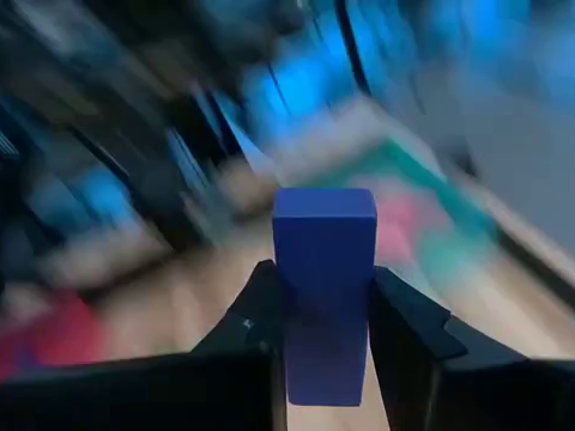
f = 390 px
The estimated depth of the blue block at x=324, y=275 from the camera is 9.4 cm.
Relative to the camera, the surface at x=516, y=317 sits at a depth of 36.8 cm.
Of the surface at x=319, y=138 and the surface at x=150, y=400, the more distant from the viewpoint is the surface at x=319, y=138.
